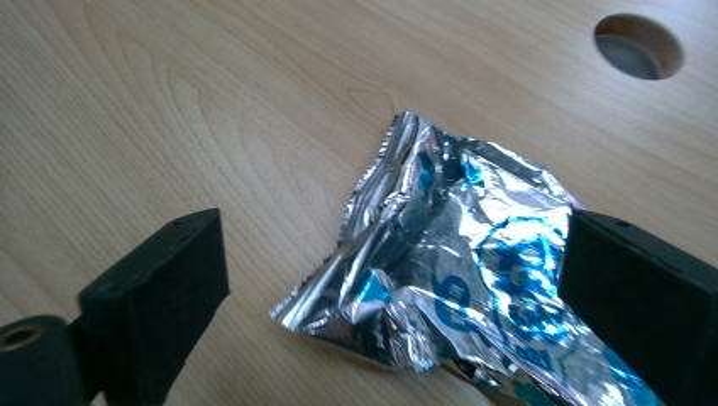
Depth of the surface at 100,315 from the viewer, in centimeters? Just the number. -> 5.6
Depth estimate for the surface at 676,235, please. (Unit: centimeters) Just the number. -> 16.0
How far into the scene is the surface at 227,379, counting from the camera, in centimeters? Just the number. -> 13.0
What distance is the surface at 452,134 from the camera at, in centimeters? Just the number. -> 17.5
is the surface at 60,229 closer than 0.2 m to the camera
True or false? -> True.
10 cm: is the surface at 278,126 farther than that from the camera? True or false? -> True.
